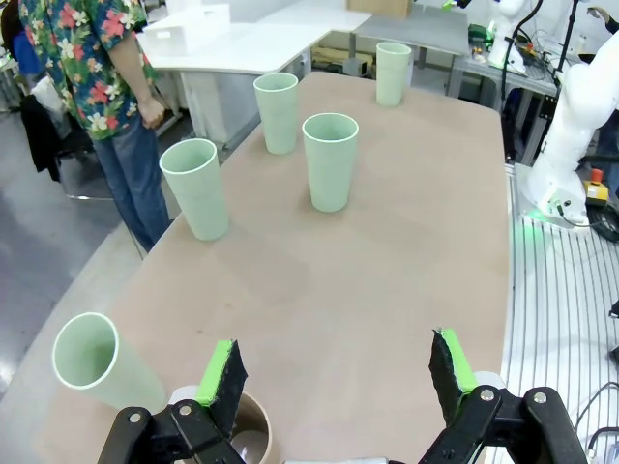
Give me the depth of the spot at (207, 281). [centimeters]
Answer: 54.1 centimeters.
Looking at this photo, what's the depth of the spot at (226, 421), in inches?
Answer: 4.2 inches.
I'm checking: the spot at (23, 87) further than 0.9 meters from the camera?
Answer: Yes.
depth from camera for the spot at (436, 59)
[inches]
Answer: 113.8 inches.
